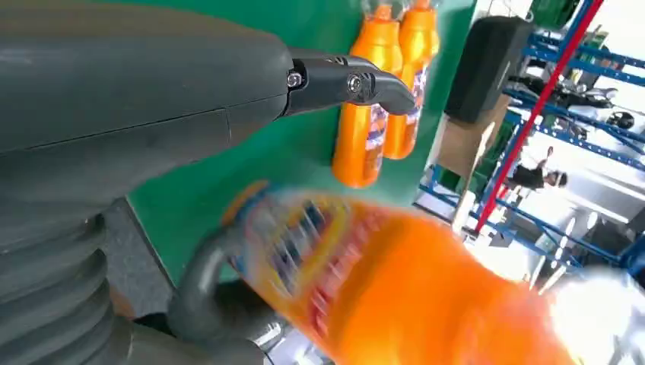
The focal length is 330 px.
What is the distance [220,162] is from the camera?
0.35 meters
